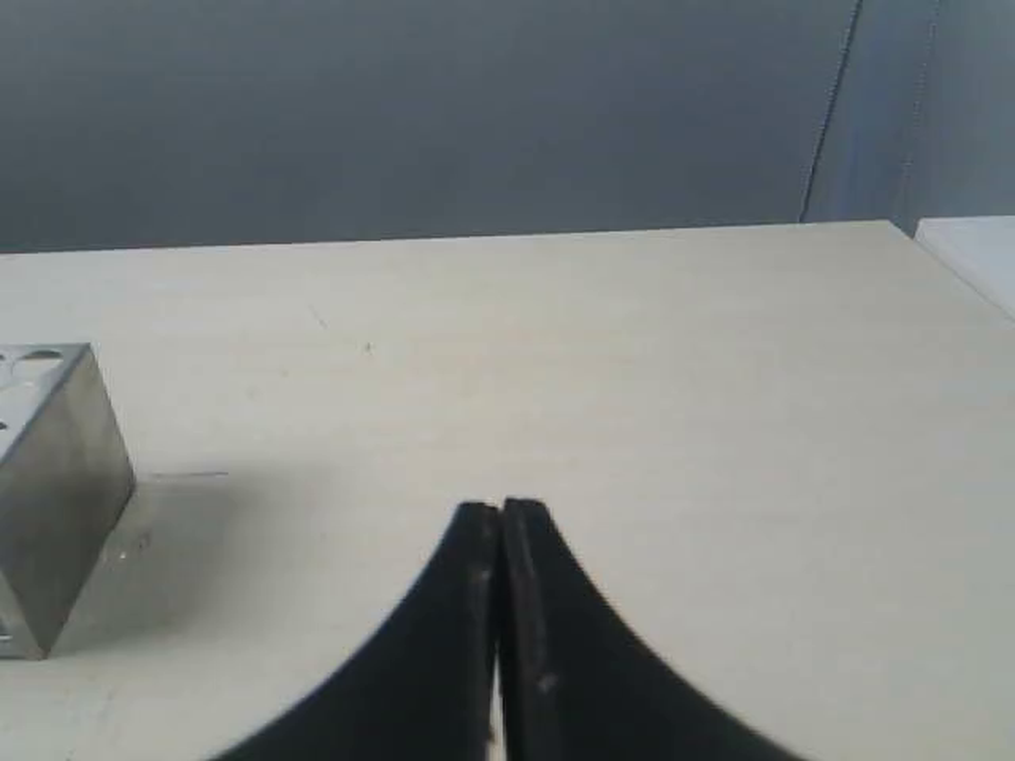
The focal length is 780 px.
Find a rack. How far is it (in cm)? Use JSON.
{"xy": [56, 493], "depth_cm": 33.5}
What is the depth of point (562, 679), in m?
0.071
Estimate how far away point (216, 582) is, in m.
0.356
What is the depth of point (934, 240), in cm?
64.4
